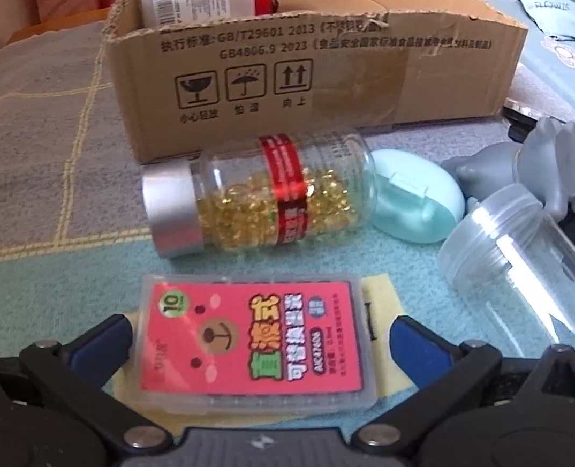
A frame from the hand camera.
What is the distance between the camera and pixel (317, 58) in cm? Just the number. 18.1
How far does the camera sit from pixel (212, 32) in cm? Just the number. 15.6
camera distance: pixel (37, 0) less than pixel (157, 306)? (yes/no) no
